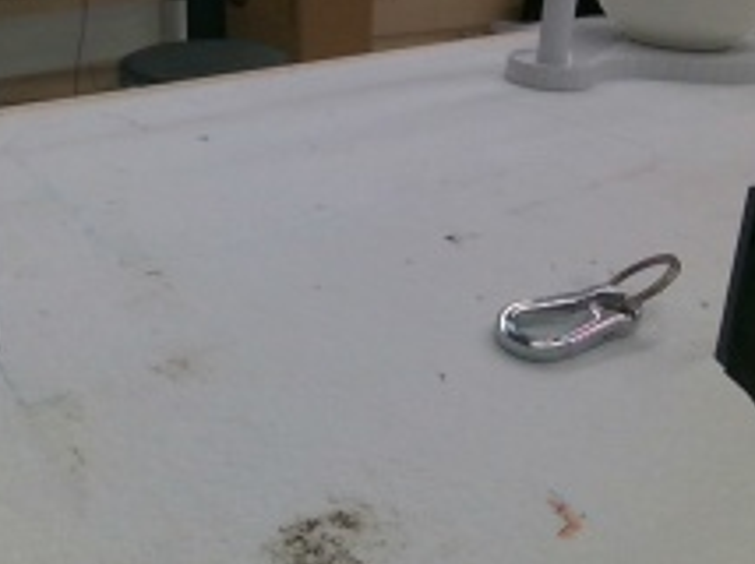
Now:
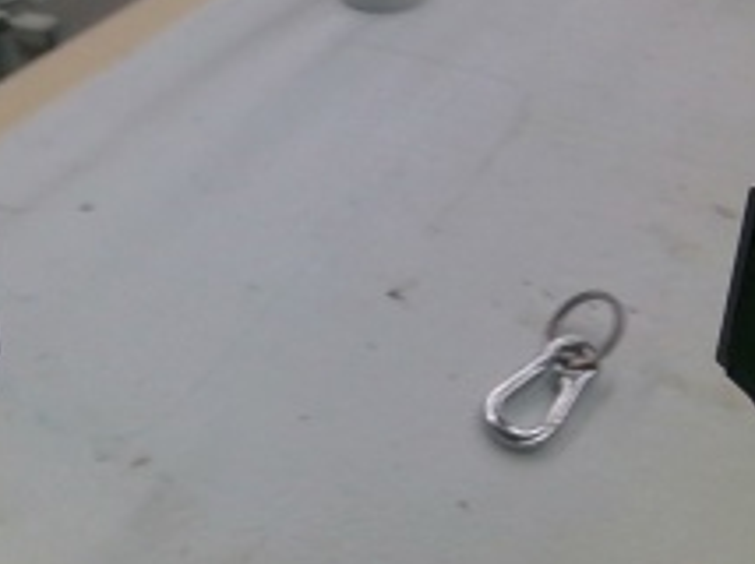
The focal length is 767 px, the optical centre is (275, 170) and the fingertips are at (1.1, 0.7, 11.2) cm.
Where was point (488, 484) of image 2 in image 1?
[477, 370]
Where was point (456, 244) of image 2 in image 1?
[532, 223]
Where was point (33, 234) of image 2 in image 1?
[150, 143]
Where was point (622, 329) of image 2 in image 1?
[669, 291]
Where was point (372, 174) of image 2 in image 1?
[473, 170]
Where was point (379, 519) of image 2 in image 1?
[350, 362]
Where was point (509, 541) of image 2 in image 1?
[477, 409]
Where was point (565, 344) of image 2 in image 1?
[607, 292]
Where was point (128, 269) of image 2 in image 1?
[217, 175]
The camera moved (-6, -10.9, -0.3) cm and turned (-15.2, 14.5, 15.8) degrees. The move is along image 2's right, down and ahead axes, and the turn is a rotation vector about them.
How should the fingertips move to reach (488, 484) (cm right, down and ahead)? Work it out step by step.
In image 1: (477, 370)
Lens distortion: small
With the camera's turn undone = (477, 370) rotated by (15.2, -14.5, -15.8) degrees = (294, 128)
Disparity in y = 128 - 484 = -356 px
Pixels from centre = 128 - 170 = -42 px
Depth = (focal length × move down - pixels from centre × move ahead) / disparity = (767 × (-10.9) - (-42) × (-0.3)) / (-356) = (-8360.3 - 12.6) / (-356) = -8372.9 / (-356) = 23.5 cm
Right of the camera = (x - centre x) × depth / focal length = (488 - 275) × 23.5 / 767 = 6.5 cm
Down from the camera = (y - centre y) × depth / focal length = (484 - 170) × 23.5 / 767 = 9.6 cm
Offset = (right, down, depth) - fingertips = (6.5, 9.6, 23.5) - (1.1, 0.7, 11.2) = (5.4, 8.9, 12.3) cm
If I closed now, would that point be between the fingertips? no
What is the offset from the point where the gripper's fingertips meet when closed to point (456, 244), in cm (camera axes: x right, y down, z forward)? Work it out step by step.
In image 1: (532, 223)
Lens distortion: small
With the camera's turn undone = (532, 223) rotated by (15.2, -14.5, -15.8) degrees = (311, -23)
Disparity in y = -23 - 244 = -267 px
Pixels from centre = -23 - 170 = -193 px
Depth = (focal length × move down - pixels from centre × move ahead) / disparity = (767 × (-10.9) - (-193) × (-0.3)) / (-267) = (-8360.3 - 57.9) / (-267) = -8418.2 / (-267) = 31.5 cm
Right of the camera = (x - centre x) × depth / focal length = (456 - 275) × 31.5 / 767 = 7.4 cm
Down from the camera = (y - centre y) × depth / focal length = (244 - 170) × 31.5 / 767 = 3.0 cm
Offset = (right, down, depth) - fingertips = (7.4, 3.0, 31.5) - (1.1, 0.7, 11.2) = (6.3, 2.3, 20.3) cm
If I closed now, would that point be between the fingertips? no
